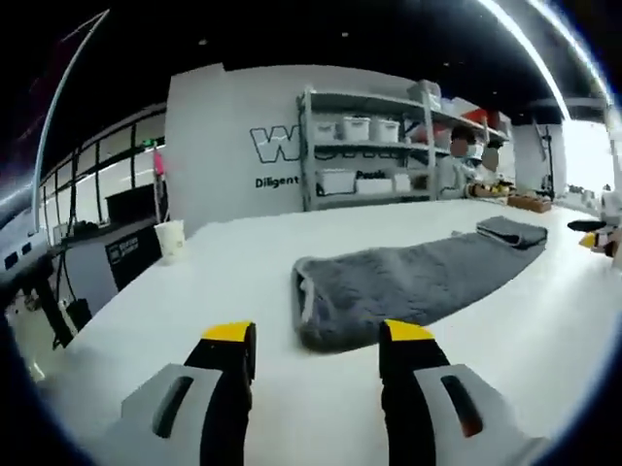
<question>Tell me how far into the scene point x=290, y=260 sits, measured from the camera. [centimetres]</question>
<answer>The depth is 36 centimetres.</answer>
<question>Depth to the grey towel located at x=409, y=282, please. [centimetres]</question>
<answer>Approximately 21 centimetres.</answer>
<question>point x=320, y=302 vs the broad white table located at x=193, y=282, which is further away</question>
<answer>The broad white table located at x=193, y=282.</answer>
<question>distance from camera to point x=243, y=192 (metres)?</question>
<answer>2.37 metres or so.</answer>
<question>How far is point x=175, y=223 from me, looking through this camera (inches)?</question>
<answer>Close to 14 inches.</answer>
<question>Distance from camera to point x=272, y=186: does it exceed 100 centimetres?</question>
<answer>yes</answer>
